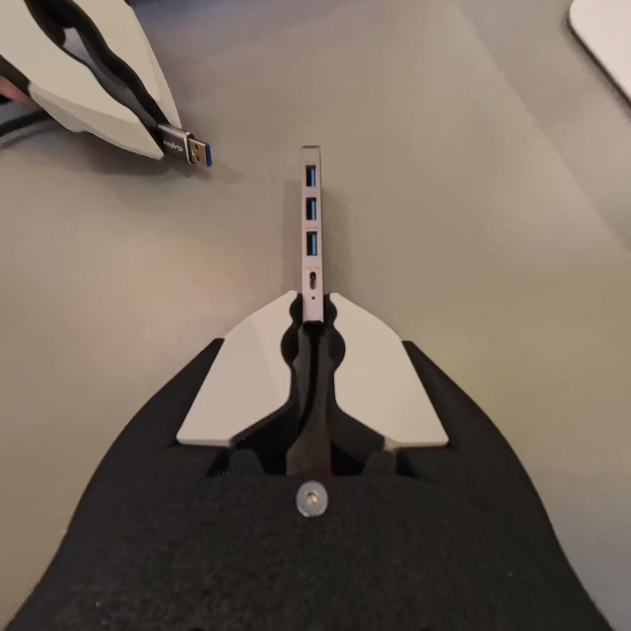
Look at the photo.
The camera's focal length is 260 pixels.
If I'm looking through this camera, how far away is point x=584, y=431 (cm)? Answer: 14.5cm.
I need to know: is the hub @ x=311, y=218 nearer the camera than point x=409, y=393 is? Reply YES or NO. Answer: NO.
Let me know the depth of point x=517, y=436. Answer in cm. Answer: 14.5cm.
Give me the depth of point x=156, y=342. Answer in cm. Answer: 15.7cm.
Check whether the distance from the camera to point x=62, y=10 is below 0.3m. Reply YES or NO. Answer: YES.
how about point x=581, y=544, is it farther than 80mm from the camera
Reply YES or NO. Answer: YES.
